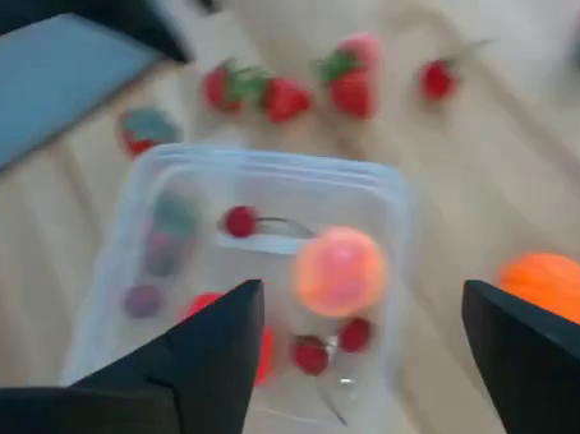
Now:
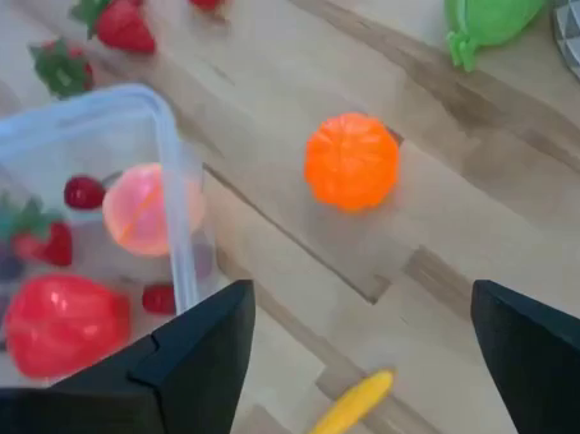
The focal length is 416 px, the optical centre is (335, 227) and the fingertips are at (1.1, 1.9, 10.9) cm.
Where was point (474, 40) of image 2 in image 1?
out of view
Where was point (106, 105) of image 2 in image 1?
[349, 172]
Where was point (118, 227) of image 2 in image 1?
[307, 281]
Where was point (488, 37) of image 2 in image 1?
out of view
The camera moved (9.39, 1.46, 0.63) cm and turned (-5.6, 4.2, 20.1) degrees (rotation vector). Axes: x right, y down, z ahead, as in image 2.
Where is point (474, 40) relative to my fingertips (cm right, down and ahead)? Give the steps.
Same point in image 1: out of view, so can't triangulate
Estimated depth ≈ 22.1 cm
Right of the camera ≈ 7.5 cm
Down from the camera ≈ -10.1 cm
Offset = (right, down, depth) - fingertips = (7.5, -10.1, 22.1) - (1.1, 1.9, 10.9) = (6.4, -12.0, 11.2) cm
Between the fingers? no
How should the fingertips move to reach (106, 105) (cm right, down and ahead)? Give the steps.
Same point in image 1: (349, 172)
Lens distortion: small
Without the rotation = (349, 172) rotated by (5.6, -4.2, -20.1) degrees = (292, 134)
Parallax in x = 292 - 106 = 186 px
Pixels from centre = 292 - 335 = -43 px
Depth = (focal length · move right - pixels from centre · move ahead) / parallax = (416 · 9.39 - (-43) · 0.63) / 186 = (3906.24 - (-27.09)) / 186 = 3933.33 / 186 = 21.1 cm
Right of the camera ≈ -11.7 cm
Down from the camera ≈ -6.3 cm
Offset = (right, down, depth) - fingertips = (-11.7, -6.3, 21.1) - (1.1, 1.9, 10.9) = (-12.8, -8.2, 10.2) cm
Between the fingers? no
